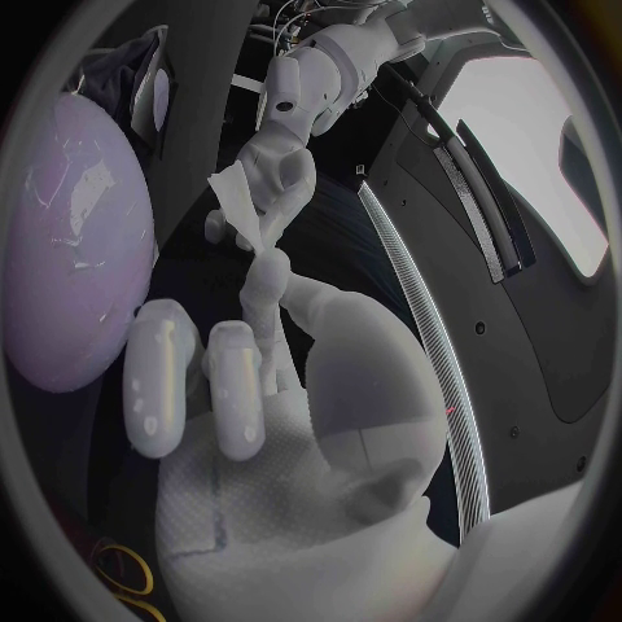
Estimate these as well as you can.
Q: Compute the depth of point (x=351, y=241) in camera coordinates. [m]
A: Roughly 1.614 m
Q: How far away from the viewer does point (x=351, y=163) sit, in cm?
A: Roughly 259.2 cm
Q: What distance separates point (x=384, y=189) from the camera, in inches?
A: Roughly 90.8 in
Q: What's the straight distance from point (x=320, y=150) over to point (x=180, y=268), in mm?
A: Roughly 2708 mm
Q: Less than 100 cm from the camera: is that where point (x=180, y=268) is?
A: Yep
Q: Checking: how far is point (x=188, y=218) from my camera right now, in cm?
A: Roughly 77.0 cm
